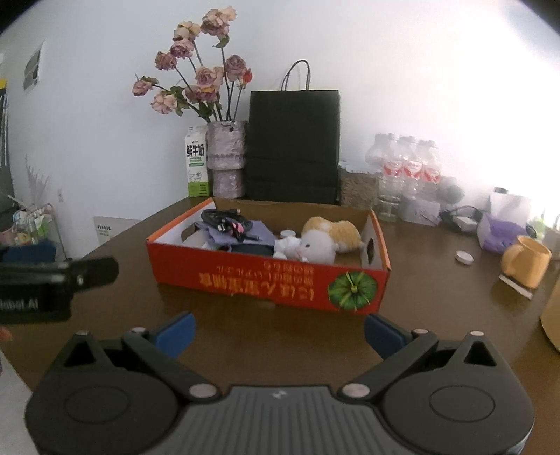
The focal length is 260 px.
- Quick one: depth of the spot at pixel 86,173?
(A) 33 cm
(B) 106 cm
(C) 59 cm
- (B)
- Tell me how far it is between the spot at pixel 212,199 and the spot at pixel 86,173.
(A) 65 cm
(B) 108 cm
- (B)
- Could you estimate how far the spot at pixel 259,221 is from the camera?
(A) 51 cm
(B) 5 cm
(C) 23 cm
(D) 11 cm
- (A)
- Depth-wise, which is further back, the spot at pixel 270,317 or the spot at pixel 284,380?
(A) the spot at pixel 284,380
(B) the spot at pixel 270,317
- (B)
